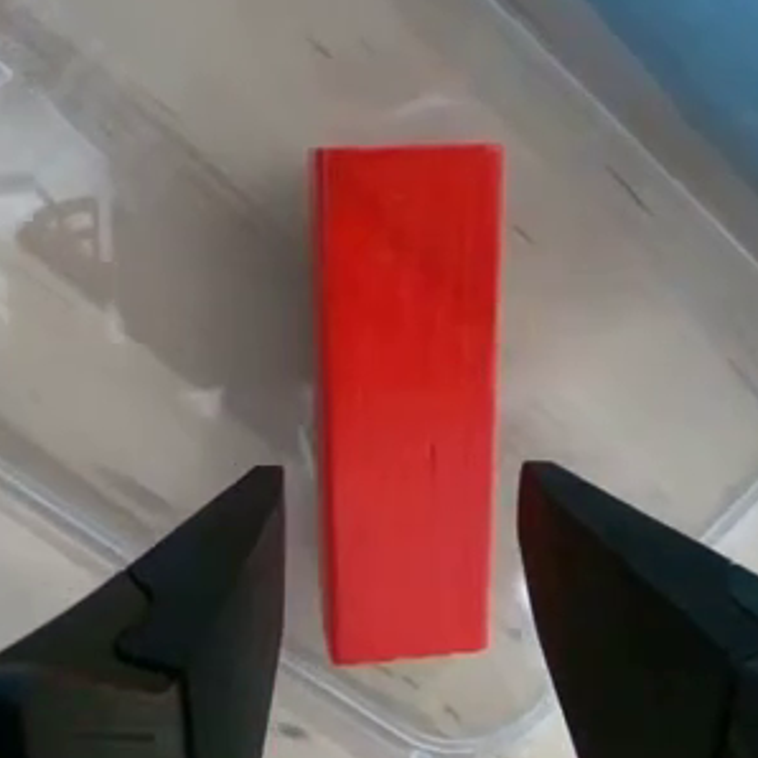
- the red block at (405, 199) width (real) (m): 0.028
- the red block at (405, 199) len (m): 0.085
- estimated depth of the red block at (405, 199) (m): 0.125
